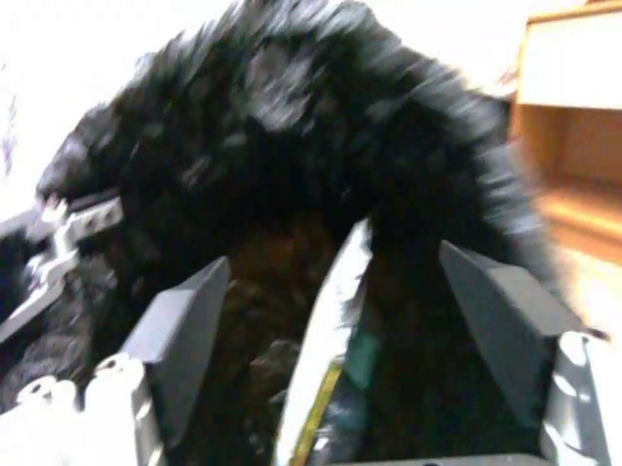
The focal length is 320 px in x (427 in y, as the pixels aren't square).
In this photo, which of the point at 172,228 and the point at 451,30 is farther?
the point at 451,30

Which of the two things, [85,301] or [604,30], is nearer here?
[85,301]

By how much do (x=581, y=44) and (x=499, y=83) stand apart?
0.181m

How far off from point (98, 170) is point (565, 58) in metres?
0.944

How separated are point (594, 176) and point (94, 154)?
1.202m

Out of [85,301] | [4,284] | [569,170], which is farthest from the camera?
[569,170]

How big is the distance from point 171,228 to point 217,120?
0.075 meters

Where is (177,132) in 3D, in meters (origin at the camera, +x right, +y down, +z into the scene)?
(-0.092, -0.051, 0.221)

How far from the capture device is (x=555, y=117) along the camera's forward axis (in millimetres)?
902

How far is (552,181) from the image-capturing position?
3.160ft

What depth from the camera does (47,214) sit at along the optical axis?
7.02 inches

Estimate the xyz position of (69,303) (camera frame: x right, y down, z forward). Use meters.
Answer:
(-0.148, 0.034, 0.194)

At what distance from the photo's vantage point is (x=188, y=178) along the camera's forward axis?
0.235 m

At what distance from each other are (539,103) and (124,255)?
953 millimetres

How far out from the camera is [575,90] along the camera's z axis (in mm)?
737

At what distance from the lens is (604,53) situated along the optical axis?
680 millimetres

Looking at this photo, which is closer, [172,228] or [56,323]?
[56,323]

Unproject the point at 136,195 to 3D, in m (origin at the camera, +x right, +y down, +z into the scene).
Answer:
(-0.126, -0.019, 0.228)

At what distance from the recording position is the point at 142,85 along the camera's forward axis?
20.0cm

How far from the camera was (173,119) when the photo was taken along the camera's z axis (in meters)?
0.217

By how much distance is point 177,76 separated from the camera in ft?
0.678

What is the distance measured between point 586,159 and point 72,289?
121.4cm

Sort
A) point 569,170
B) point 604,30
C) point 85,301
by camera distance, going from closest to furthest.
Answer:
point 85,301, point 604,30, point 569,170
